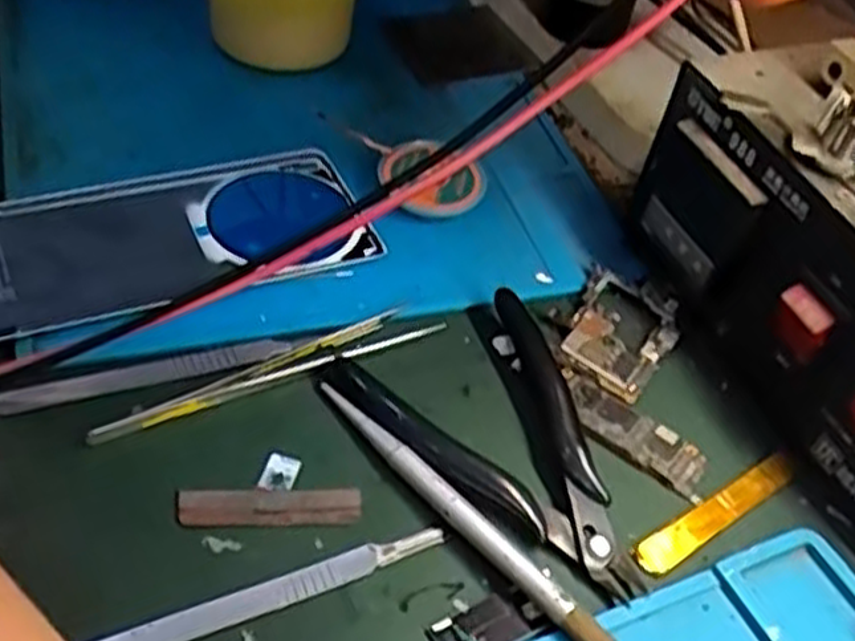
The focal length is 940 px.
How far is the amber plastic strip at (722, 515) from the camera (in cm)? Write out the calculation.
Edge pixels: (640, 568), (789, 459)
Physical size: about 6.2 cm
Size in the image = sqrt((789 - 640)^2 + (568 - 459)^2) = 185 px
Depth = focal length * physical size / size in the image = 940 * 6.2 / 185 = 31.5 cm
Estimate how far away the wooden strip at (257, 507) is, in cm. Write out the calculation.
Edge pixels: (175, 507), (361, 507)
Physical size: about 6.0 cm
Size in the image = 361 - 175 = 186 px
Depth = focal length * physical size / size in the image = 940 * 6.0 / 186 = 30.3 cm
